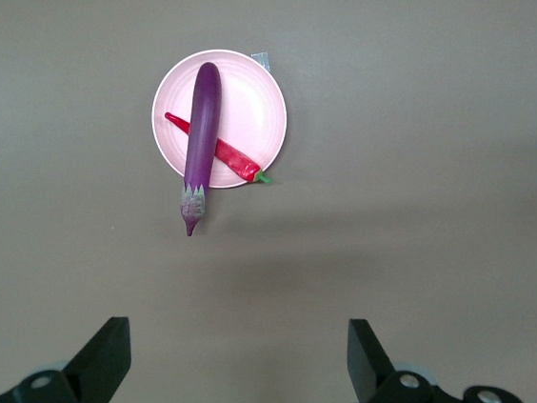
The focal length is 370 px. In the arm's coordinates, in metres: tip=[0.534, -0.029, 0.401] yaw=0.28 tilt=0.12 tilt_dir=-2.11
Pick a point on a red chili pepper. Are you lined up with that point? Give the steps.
Red chili pepper: at (247, 169)
Spot straight below the gripper: (280, 182)
Gap right in the picture ≈ -0.047 m
Gap up in the picture ≈ 0.025 m
Picture right, in the arm's axes = (cos(yaw), sin(yaw)) = (cos(0.28), sin(0.28)) = (0.961, 0.276)
Picture up, in the arm's axes = (-sin(yaw), cos(yaw)) = (-0.276, 0.961)
Move = gap right × picture right + gap up × picture up = -0.047 × (0.961, 0.276) + 0.025 × (-0.276, 0.961) = (-0.052, 0.011) m
New position = tip + move = (0.534, -0.029) + (-0.052, 0.011) = (0.482, -0.018) m
Distance to move = √((-0.052)² + 0.011²) = 0.053 m
Lined up (within 0.02 m)? 0.053 ≥ 0.02, so no
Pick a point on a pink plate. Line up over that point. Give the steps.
Pink plate: at (253, 110)
Spot straight below the gripper: (280, 182)
Gap right in the picture ≈ -0.039 m
Gap up in the picture ≈ 0.108 m
Picture right, in the arm's axes = (cos(yaw), sin(yaw)) = (cos(0.28), sin(0.28)) = (0.961, 0.276)
Picture up, in the arm's axes = (-sin(yaw), cos(yaw)) = (-0.276, 0.961)
Move = gap right × picture right + gap up × picture up = -0.039 × (0.961, 0.276) + 0.108 × (-0.276, 0.961) = (-0.067, 0.093) m
New position = tip + move = (0.534, -0.029) + (-0.067, 0.093) = (0.467, 0.064) m
Distance to move = √((-0.067)² + 0.093²) = 0.115 m
Lined up already (within 0.02 m)? 0.115 ≥ 0.02, so no
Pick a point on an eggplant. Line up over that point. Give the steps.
Eggplant: at (207, 90)
Spot straight below the gripper: (280, 182)
Gap right in the picture ≈ -0.098 m
Gap up in the picture ≈ 0.136 m
Picture right, in the arm's axes = (cos(yaw), sin(yaw)) = (cos(0.28), sin(0.28)) = (0.961, 0.276)
Picture up, in the arm's axes = (-sin(yaw), cos(yaw)) = (-0.276, 0.961)
Move = gap right × picture right + gap up × picture up = -0.098 × (0.961, 0.276) + 0.136 × (-0.276, 0.961) = (-0.132, 0.104) m
New position = tip + move = (0.534, -0.029) + (-0.132, 0.104) = (0.402, 0.075) m
Distance to move = √((-0.132)² + 0.104²) = 0.168 m
Lined up already (within 0.02 m)? 0.168 ≥ 0.02, so no
